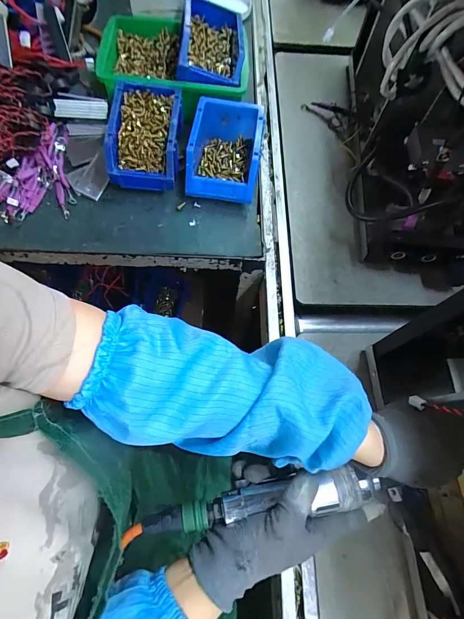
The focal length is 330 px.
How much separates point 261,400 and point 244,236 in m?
0.326

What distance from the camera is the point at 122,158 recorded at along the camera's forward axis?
1.634ft

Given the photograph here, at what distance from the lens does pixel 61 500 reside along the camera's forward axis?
0.738ft

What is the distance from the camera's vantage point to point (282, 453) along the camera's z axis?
272 mm

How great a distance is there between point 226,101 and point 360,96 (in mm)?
313

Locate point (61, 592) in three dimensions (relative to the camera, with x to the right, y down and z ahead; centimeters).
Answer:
(-10.9, 18.1, 20.8)

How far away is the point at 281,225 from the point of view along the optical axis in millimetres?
557

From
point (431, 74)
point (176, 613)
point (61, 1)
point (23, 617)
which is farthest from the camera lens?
point (61, 1)

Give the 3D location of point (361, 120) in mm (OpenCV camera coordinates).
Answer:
(249, -365, 628)

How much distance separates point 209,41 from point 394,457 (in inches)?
28.29

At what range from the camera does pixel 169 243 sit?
1.656 ft

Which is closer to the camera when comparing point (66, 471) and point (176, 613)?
point (66, 471)

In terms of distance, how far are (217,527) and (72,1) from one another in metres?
0.857

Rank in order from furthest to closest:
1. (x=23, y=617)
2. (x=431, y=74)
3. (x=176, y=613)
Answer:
1. (x=431, y=74)
2. (x=176, y=613)
3. (x=23, y=617)

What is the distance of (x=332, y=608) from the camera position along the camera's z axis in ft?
1.209

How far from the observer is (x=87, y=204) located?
517 millimetres

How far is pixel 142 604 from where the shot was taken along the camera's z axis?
27.3 cm

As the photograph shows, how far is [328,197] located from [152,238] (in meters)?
0.342

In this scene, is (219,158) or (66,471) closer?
(66,471)

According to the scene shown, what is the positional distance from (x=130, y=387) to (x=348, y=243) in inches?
18.23

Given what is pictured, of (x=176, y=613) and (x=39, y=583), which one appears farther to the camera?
(x=176, y=613)

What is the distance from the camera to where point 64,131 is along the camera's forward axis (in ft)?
1.812

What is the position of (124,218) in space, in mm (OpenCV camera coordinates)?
(-170, -143, 512)
